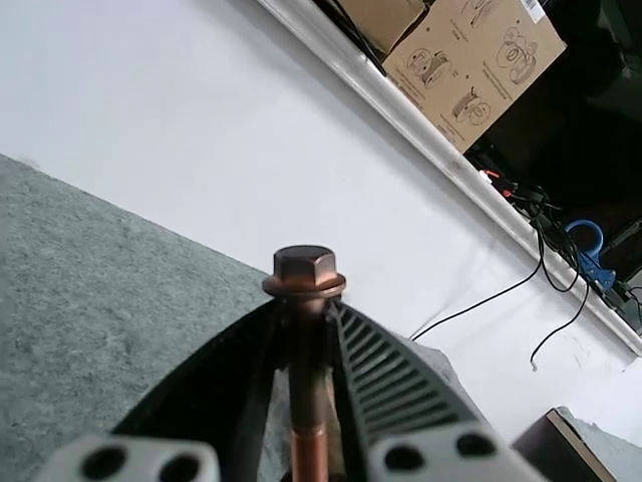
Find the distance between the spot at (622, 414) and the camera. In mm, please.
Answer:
1360 millimeters.
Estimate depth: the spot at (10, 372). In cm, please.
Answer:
24.3 centimeters.
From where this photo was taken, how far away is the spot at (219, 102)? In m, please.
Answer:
0.448 meters.
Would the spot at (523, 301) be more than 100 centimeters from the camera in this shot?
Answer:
No.
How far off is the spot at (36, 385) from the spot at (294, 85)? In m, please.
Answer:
0.348 meters.
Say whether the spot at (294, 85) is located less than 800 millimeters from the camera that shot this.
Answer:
Yes.
